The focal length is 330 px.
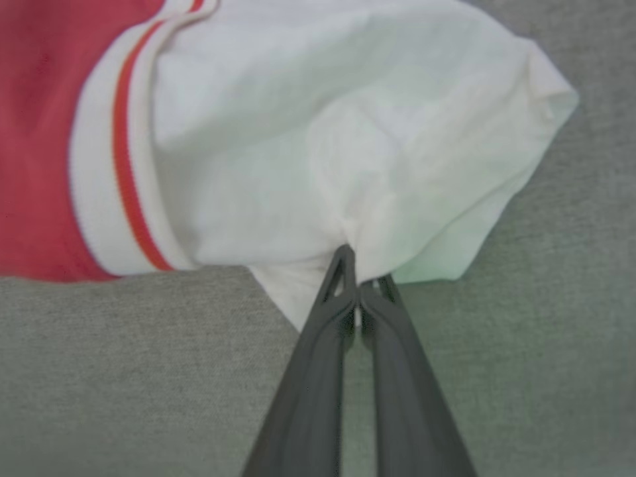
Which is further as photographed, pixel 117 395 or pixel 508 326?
pixel 117 395

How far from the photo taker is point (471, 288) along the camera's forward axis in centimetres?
10.1

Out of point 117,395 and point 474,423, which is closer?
point 474,423

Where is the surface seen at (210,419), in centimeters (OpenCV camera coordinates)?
(-4.0, 6.8, 12.6)

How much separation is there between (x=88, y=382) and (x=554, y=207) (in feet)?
0.601

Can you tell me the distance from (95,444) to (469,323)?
0.519 ft

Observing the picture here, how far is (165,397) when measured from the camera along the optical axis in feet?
0.423

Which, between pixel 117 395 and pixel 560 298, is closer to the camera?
pixel 560 298

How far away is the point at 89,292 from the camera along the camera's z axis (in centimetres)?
13.3

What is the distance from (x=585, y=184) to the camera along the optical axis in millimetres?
87

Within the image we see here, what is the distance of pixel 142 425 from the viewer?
13.3 centimetres

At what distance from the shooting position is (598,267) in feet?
0.288

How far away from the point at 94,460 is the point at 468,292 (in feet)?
0.551

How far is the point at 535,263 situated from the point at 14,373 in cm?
20.7

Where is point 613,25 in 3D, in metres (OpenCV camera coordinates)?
(0.087, -0.063, 0.082)

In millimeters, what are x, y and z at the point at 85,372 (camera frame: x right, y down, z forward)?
(-93, 54, 136)

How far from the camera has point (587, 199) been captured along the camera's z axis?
8.7cm

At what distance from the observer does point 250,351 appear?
0.117m

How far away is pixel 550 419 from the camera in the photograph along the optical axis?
3.89 inches

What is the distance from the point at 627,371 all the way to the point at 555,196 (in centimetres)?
6.1
